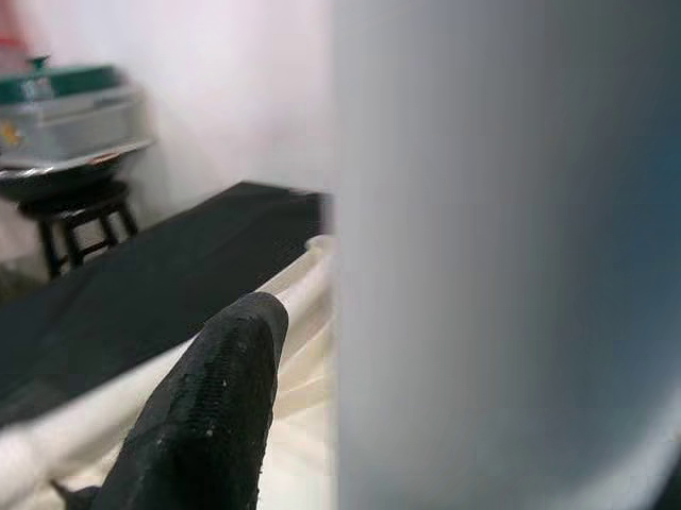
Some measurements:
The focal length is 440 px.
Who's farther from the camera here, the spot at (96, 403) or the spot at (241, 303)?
the spot at (96, 403)
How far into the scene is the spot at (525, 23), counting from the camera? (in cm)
9.0cm
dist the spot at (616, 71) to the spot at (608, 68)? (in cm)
0.2cm
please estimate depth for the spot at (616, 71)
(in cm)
8.8cm
